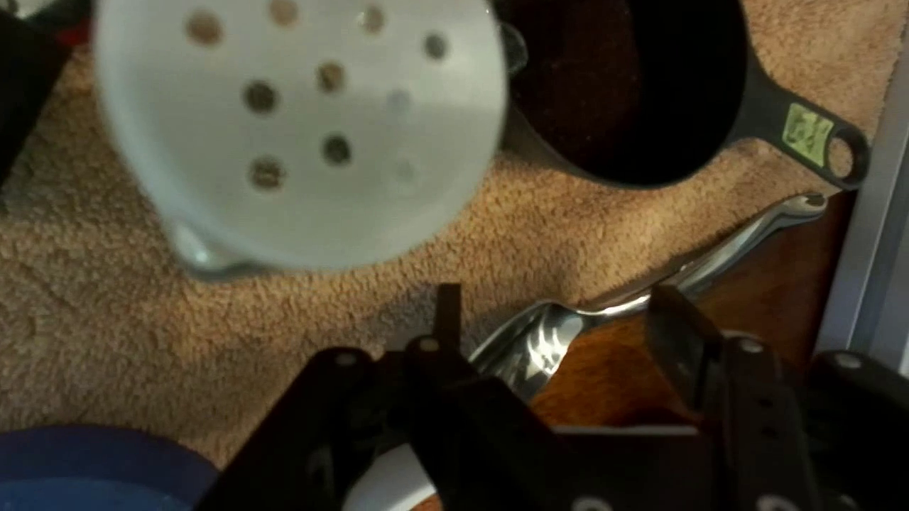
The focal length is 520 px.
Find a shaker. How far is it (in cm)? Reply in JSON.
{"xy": [305, 213], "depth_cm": 5.3}
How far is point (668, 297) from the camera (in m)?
0.153
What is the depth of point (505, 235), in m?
0.179
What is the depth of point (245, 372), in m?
0.149
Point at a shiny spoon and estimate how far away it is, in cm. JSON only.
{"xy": [547, 337], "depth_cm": 18.7}
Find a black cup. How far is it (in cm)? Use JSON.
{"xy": [682, 107], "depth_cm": 17.8}
